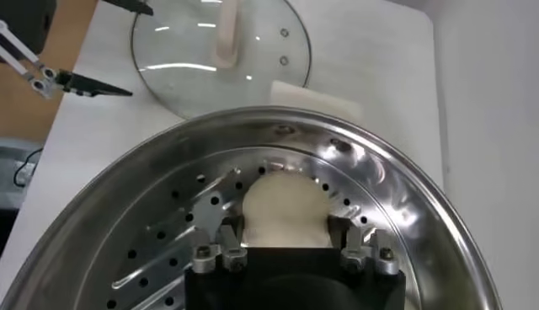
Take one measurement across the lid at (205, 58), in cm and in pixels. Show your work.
Actual size ~ 27.6 cm
Endpoints: (134, 58), (310, 58)
Size in pixels = 310 - 134 = 176 px
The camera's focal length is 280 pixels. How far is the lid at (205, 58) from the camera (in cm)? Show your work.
Depth = focal length * actual size / size in pixels = 280 * 27.6 / 176 = 43.9 cm
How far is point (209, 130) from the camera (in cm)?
22.6
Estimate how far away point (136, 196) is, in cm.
22.6
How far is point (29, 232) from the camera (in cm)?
32.6
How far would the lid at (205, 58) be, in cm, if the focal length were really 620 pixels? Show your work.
Depth = focal length * actual size / size in pixels = 620 * 27.6 / 176 = 97.2 cm
